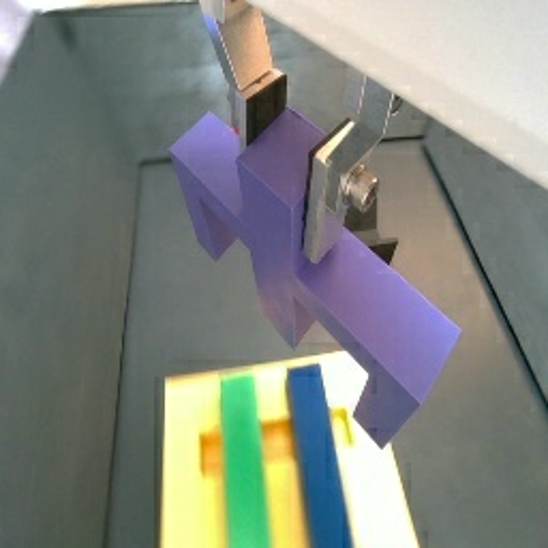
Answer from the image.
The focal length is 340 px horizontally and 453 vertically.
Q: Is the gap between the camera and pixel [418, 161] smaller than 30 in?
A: yes
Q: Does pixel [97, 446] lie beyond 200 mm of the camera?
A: yes
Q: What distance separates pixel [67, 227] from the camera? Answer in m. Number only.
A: 0.441
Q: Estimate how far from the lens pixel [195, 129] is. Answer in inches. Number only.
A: 8.3
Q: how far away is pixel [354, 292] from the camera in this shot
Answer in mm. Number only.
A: 160
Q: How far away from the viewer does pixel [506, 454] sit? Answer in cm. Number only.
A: 39.3
